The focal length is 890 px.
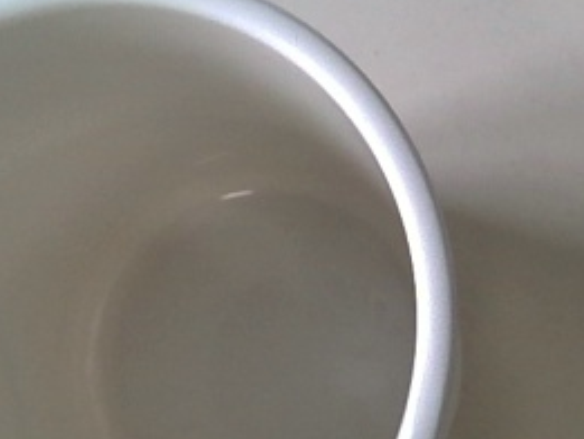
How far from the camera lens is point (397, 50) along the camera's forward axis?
207 millimetres

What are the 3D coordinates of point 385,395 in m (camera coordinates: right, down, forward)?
(0.020, 0.038, 0.188)

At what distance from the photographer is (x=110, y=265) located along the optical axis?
0.20 meters

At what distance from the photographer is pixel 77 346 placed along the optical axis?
193 mm

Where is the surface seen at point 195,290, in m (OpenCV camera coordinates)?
(-0.021, 0.016, 0.204)

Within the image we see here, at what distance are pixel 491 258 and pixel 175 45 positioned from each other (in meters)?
0.09

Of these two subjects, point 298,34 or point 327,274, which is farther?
point 327,274

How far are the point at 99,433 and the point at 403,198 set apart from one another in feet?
0.38

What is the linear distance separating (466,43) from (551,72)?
0.02 meters

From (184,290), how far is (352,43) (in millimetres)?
68

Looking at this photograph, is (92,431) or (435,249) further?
(92,431)

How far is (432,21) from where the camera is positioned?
20.6 centimetres

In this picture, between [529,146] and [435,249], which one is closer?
[435,249]

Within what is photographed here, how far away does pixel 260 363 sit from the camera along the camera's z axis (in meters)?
0.20

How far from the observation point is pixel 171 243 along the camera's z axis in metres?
0.21

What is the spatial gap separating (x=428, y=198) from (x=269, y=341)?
97mm

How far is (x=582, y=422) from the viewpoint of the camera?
177 millimetres

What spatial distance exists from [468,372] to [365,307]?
1.04 inches

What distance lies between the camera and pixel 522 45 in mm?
200

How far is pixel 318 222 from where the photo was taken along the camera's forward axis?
0.657ft

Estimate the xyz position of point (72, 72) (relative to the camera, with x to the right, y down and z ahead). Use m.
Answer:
(-0.031, -0.021, 0.137)
